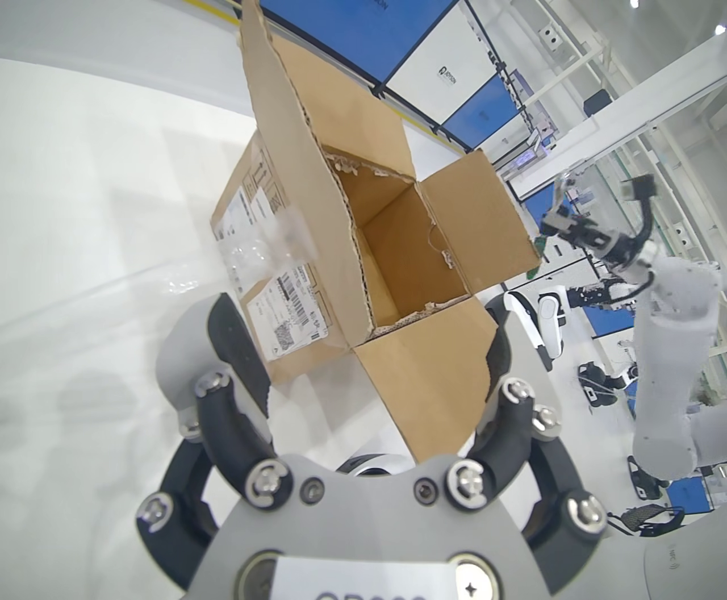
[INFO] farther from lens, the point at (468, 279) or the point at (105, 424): The point at (468, 279)
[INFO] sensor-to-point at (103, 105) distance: 316 mm
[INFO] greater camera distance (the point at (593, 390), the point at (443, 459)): The point at (593, 390)
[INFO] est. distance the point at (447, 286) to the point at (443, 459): 415 mm
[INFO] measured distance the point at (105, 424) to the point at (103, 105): 388 mm
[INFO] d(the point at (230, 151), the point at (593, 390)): 4872 mm
